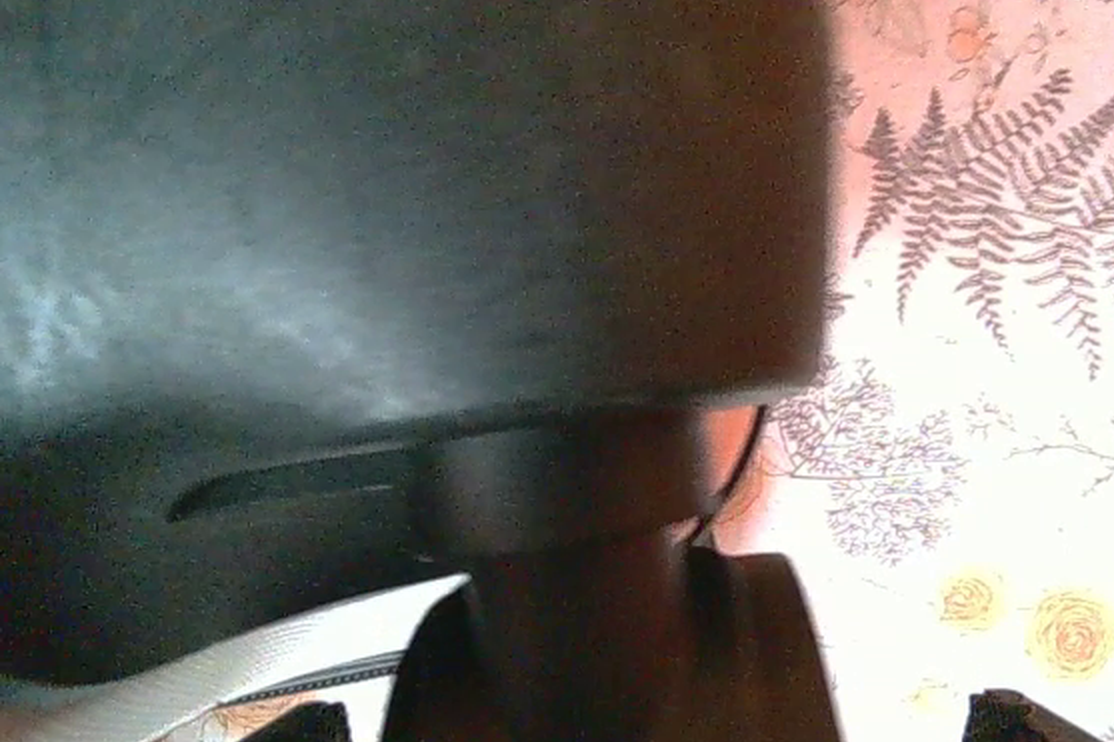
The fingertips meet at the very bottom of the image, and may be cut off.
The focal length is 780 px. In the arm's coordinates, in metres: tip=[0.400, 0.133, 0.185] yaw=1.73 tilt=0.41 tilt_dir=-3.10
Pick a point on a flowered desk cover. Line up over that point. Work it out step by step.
Flowered desk cover: at (1021, 487)
Spot straight below the gripper: (630, 537)
Error right in the picture: about 0.139 m
Error up in the picture: about 0.014 m
Picture right, in the arm's axes = (cos(yaw), sin(yaw)) = (cos(1.73), sin(1.73)) = (-0.159, 0.987)
Picture up, in the arm's axes = (-sin(yaw), cos(yaw)) = (-0.987, -0.159)
Move = error right * picture right + error up * picture up = 0.139 * (-0.159, 0.987) + 0.014 * (-0.987, -0.159) = (-0.036, 0.135) m
New position = tip + move = (0.400, 0.133) + (-0.036, 0.135) = (0.364, 0.268) m
Length of the move = sqrt((-0.036)^2 + 0.135^2) = 0.140 m
Lined up before moving (within 0.02 m)? 0.140 >= 0.02, so no
